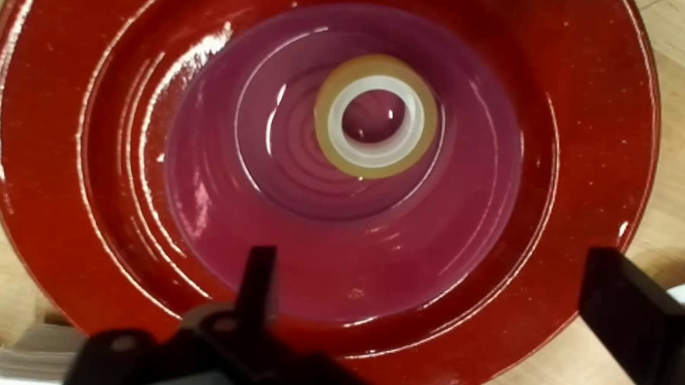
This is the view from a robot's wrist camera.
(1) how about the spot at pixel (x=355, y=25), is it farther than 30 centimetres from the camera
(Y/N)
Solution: N
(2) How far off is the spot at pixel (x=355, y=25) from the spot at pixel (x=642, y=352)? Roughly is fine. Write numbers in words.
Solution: fourteen centimetres
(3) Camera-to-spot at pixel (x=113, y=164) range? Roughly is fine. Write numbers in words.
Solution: twenty-two centimetres
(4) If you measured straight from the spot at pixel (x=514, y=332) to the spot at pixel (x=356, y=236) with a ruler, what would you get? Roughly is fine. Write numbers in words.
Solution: nine centimetres
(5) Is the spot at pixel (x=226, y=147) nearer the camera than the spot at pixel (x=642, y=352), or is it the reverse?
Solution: the spot at pixel (x=642, y=352)
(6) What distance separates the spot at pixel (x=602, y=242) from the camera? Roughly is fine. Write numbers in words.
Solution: twenty-three centimetres
